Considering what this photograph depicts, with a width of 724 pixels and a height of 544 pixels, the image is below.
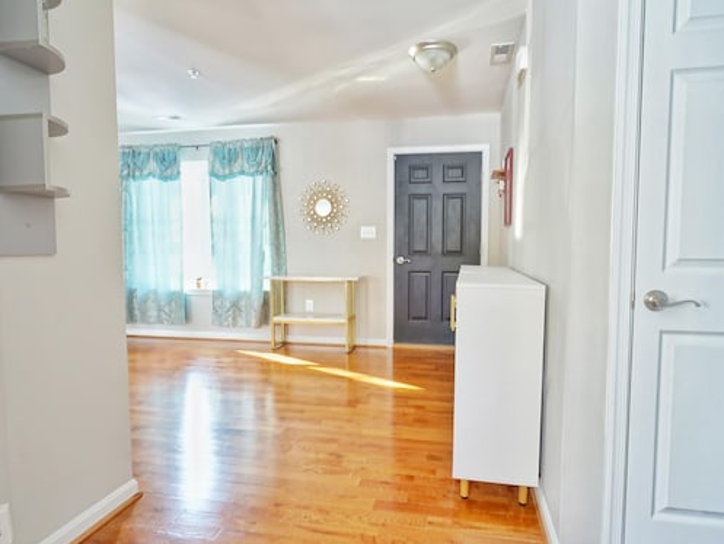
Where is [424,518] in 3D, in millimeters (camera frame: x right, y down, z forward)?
(260, 1004, 1613)

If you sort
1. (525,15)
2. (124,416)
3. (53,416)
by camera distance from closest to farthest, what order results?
(53,416)
(124,416)
(525,15)

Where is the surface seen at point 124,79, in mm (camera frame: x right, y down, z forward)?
(-1907, -1553, 3365)

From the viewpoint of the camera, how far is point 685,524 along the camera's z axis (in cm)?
122

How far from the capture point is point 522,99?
2447 mm

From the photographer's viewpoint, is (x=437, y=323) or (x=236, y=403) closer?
(x=236, y=403)

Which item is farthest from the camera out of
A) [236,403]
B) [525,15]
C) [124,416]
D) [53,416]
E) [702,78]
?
[236,403]

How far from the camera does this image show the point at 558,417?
1380 mm

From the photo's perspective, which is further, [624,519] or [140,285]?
[140,285]

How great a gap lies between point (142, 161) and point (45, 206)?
3945mm

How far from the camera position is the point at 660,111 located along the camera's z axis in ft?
3.85

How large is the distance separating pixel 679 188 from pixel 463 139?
10.7 feet

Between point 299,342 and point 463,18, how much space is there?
357cm

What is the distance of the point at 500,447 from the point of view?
1.66m

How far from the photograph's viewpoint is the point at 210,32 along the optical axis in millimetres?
2609

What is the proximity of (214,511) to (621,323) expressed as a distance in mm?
1739

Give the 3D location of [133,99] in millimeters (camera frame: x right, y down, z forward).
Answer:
(-2100, -1587, 3842)

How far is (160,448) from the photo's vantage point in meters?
2.30

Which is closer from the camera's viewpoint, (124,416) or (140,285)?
(124,416)

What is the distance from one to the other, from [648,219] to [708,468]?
0.81 m

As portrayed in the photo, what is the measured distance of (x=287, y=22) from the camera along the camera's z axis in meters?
2.44

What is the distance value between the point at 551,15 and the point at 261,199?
3581mm

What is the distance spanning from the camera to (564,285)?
4.41 ft
